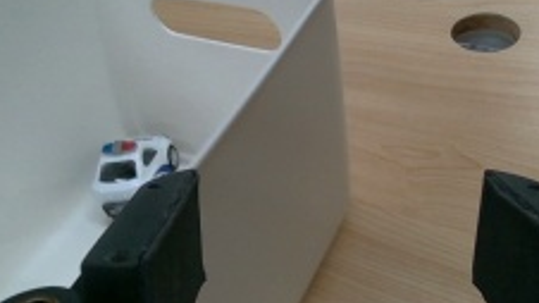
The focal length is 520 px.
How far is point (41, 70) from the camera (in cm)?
28.8
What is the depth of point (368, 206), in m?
0.304
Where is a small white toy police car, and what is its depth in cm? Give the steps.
Location: (139, 158)
Opposite edges: (96, 191), (165, 136)
Size in the image = √((165 − 96)² + (191 − 136)²) = 88 px
Physical size ≈ 5.5 cm
Depth = focal length × physical size ÷ size in the image = 520 × 5.5 ÷ 88 = 32.5 cm
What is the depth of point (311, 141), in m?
0.220
